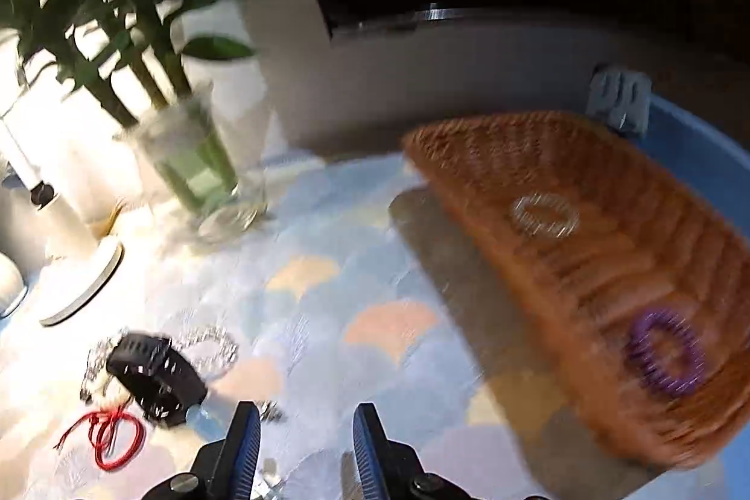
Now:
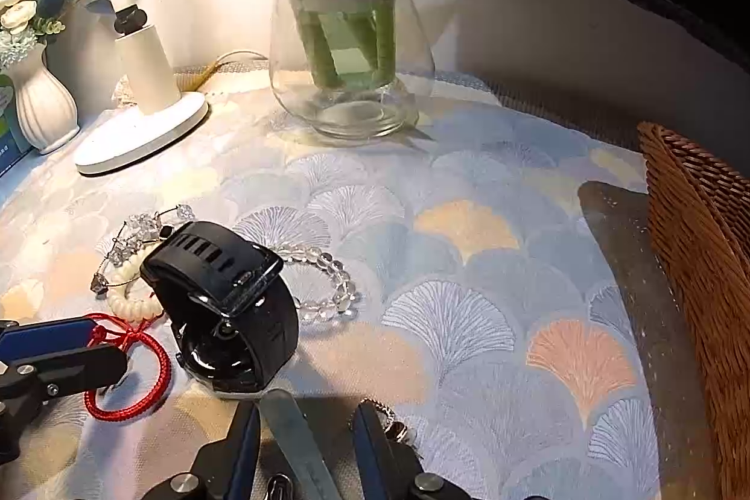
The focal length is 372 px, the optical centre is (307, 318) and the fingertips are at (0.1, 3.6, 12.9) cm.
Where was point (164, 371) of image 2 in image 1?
[138, 428]
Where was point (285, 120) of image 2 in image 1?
[174, 243]
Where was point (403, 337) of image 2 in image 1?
[265, 359]
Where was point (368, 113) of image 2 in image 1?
[230, 216]
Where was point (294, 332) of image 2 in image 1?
[201, 380]
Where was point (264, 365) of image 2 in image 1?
[186, 403]
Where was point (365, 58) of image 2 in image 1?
[214, 176]
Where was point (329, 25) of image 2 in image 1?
[179, 165]
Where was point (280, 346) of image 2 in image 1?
[189, 386]
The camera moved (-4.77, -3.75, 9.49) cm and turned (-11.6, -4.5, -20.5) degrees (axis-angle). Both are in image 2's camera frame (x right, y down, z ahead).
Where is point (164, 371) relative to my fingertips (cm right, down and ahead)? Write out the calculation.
Match in image 1: (138, 428)
Lens distortion: significant, but it mostly cancels in the depth
With the camera's turn undone = (138, 428) rotated by (11.6, 4.5, 20.5) degrees = (162, 292)
Disparity in y = 292 − 371 = -79 px
Pixels from centre = 292 − 318 = -26 px
Depth = (focal length × move down − pixels from centre × move ahead) ÷ disparity = (372 × (-3.75) − (-26) × 9.49) ÷ (-79) = (-1395 − (-246.74)) ÷ (-79) = -1148.26 ÷ (-79) = 14.5 cm
Right of the camera ≈ -6.0 cm
Down from the camera ≈ 2.2 cm
Offset = (right, down, depth) − fingertips = (-6.0, 2.2, 14.5) − (0.1, 3.6, 12.9) = (-6.1, -1.4, 1.6) cm
Is that point where the fingertips would close? no
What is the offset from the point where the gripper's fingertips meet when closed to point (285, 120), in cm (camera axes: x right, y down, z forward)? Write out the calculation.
Match in image 1: (174, 243)
Lens distortion: too large to triangulate
Depth ≈ 29.3 cm
Right of the camera ≈ -2.0 cm
Down from the camera ≈ -17.5 cm
Offset = (right, down, depth) − fingertips = (-2.0, -17.5, 29.3) − (0.1, 3.6, 12.9) = (-2.1, -21.1, 16.4) cm
Is that point where the fingertips would close? no
